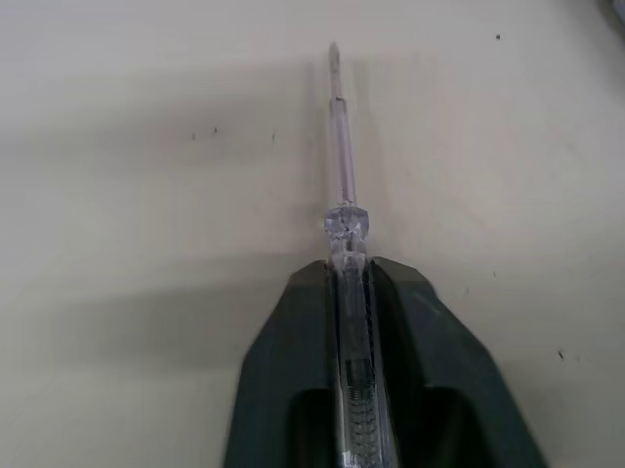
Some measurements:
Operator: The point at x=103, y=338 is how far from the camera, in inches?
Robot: I'd estimate 3.9 in.
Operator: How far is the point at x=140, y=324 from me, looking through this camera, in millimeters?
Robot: It's roughly 100 mm from the lens.
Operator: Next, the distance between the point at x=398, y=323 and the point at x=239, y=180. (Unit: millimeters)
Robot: Around 68 mm, point to point.
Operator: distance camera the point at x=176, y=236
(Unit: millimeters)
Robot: Roughly 109 mm from the viewpoint.
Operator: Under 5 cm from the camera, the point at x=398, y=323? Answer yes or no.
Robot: No.
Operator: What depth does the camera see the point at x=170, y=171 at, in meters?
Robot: Roughly 0.116 m from the viewpoint.
